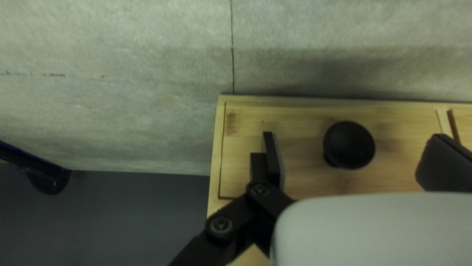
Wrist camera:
Set the gripper width for the round black knob: how wide is it? (in centimetres) Reply in plain English. -> Just about 3 centimetres.
Camera-to-round black knob range? (in centimetres) Reply in plain English. -> Somewhere near 16 centimetres.
